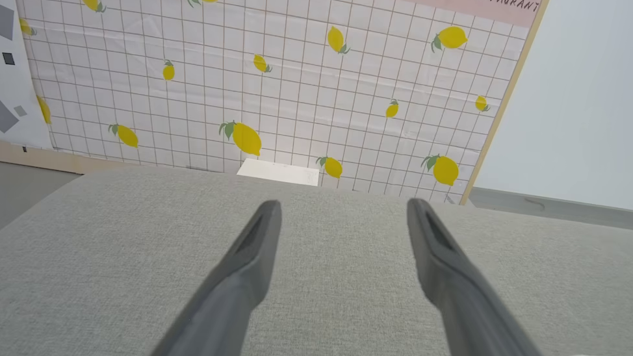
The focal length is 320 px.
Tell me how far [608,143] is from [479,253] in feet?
3.657

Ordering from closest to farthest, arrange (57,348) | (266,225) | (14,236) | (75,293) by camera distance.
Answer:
(266,225), (57,348), (75,293), (14,236)

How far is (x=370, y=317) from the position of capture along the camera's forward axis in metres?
0.246

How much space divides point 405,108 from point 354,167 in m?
0.220

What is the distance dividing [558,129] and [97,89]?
1410 millimetres

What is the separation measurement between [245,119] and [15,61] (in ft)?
2.008

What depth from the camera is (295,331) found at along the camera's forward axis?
22.9cm

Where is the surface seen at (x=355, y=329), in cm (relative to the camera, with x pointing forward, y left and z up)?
(23.6, -2.9, -11.4)

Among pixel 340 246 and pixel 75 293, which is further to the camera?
pixel 340 246

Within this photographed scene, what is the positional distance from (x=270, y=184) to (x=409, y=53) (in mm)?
568

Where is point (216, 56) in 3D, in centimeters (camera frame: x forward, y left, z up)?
(82.2, 25.2, 30.7)

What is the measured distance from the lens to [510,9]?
740 mm

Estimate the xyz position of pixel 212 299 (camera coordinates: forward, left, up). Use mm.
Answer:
(76, 25, -29)

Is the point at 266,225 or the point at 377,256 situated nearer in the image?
the point at 266,225

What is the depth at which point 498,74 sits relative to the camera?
80.5 cm

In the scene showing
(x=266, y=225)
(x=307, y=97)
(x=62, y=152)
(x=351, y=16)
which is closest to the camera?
(x=266, y=225)

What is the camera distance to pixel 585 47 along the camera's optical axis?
90.8cm

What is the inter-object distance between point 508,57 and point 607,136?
0.592 meters

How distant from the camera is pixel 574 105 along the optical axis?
991 mm

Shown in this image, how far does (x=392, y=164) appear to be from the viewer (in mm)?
936

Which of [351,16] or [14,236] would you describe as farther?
[351,16]

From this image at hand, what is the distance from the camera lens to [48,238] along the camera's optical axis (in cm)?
29.6

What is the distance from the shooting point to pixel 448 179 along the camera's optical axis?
0.948m
